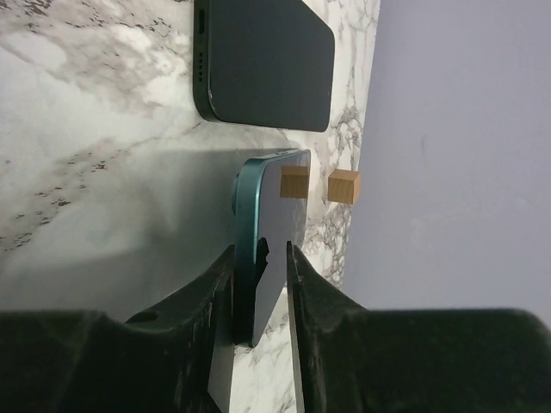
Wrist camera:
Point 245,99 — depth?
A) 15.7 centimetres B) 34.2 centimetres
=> A
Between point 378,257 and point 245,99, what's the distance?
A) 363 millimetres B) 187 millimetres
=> A
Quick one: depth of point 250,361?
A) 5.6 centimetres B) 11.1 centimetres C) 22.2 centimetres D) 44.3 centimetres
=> C
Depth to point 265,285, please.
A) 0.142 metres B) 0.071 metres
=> A
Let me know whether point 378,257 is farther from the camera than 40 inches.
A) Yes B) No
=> B
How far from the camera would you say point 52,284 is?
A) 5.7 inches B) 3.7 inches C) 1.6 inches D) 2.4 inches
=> B
